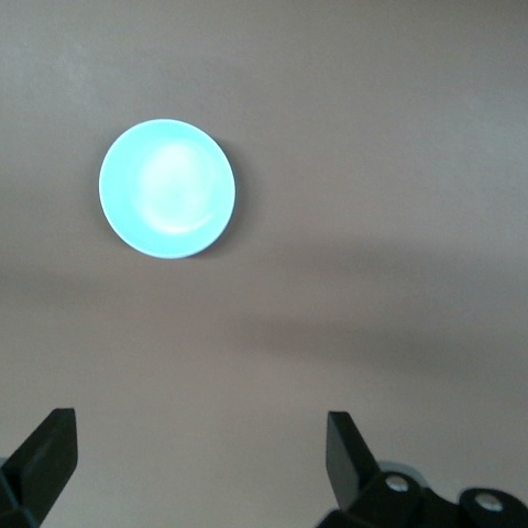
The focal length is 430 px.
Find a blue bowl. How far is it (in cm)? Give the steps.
Pixel: (166, 178)
Endpoints: (167, 119), (167, 257)
Span in pixels = 257 - 119 = 138 px
Physical span ~ 12.2 cm
Depth = focal length * physical span / span in pixels = 430 * 12.2 / 138 = 38.0 cm
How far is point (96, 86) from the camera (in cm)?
39.3
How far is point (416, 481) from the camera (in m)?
0.107
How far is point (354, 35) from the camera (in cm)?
37.4
